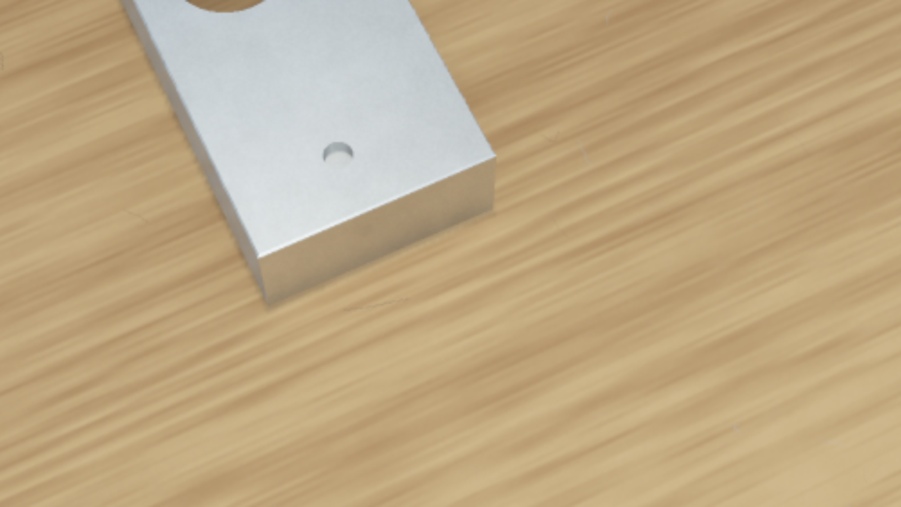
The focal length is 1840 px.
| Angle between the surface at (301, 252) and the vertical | 0 degrees |
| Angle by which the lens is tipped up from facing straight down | 25 degrees |
